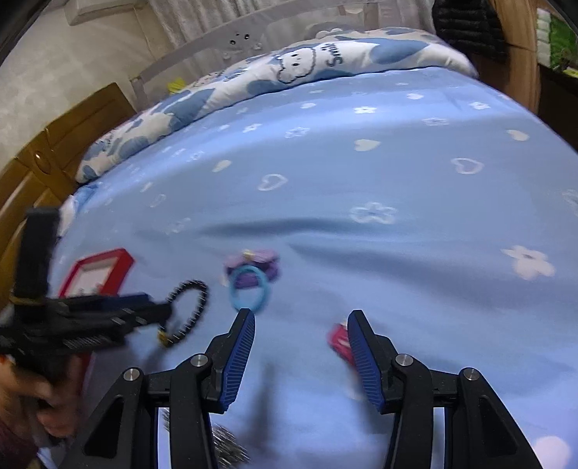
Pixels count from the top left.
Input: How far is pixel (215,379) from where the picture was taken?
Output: 67 millimeters
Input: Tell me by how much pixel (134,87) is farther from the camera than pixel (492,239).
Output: 1199 millimeters
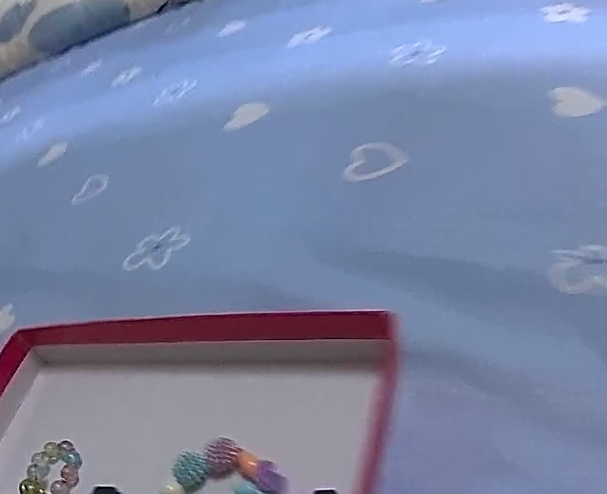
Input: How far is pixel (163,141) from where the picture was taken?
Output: 466 millimeters
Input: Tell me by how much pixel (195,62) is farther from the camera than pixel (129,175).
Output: 154 millimeters
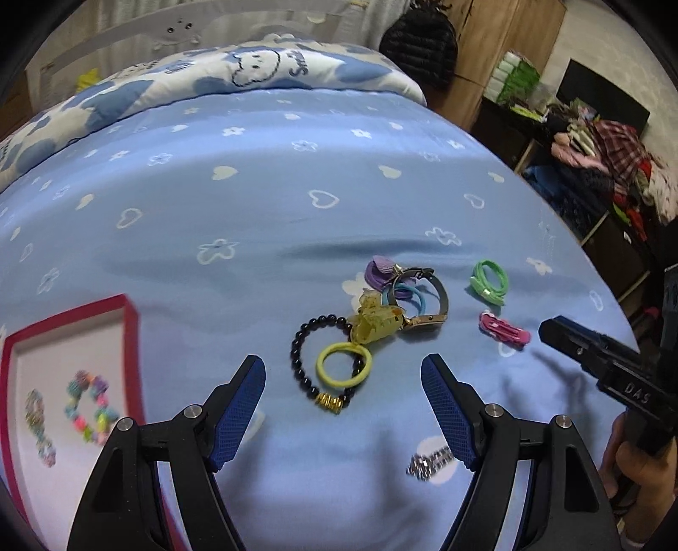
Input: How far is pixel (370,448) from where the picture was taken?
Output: 149 millimeters
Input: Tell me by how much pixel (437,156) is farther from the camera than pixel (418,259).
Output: 190 millimeters
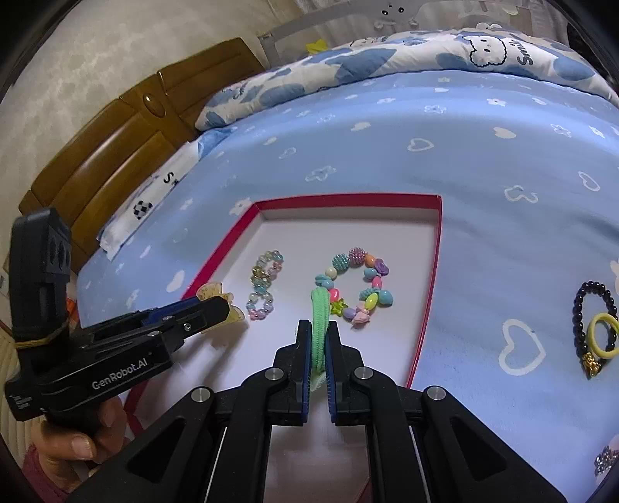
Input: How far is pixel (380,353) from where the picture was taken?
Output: 139 millimeters
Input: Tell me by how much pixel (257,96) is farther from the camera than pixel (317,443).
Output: 733 millimeters
